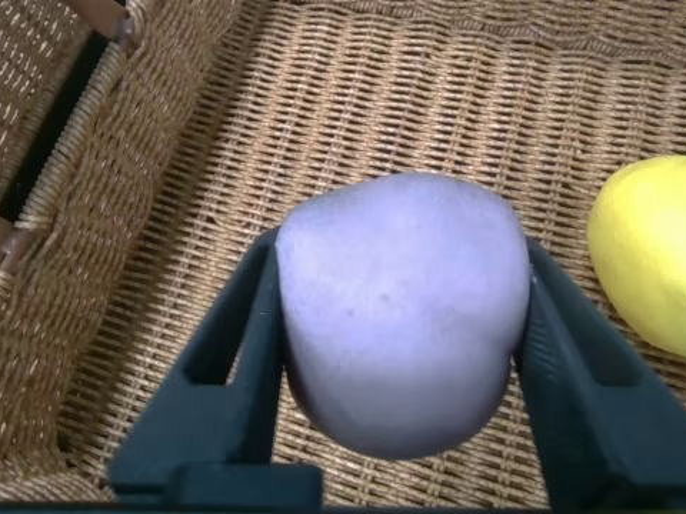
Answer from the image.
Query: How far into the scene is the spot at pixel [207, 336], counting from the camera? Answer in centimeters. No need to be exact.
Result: roughly 8 centimeters
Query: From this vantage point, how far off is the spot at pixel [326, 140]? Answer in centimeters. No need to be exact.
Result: roughly 25 centimeters
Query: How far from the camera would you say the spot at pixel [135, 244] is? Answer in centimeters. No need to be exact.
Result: roughly 25 centimeters
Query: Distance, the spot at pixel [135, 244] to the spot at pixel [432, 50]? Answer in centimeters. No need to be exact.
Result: roughly 19 centimeters
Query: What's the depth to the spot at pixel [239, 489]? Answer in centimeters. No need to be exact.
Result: roughly 6 centimeters
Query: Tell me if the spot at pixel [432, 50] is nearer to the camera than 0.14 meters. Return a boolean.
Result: false
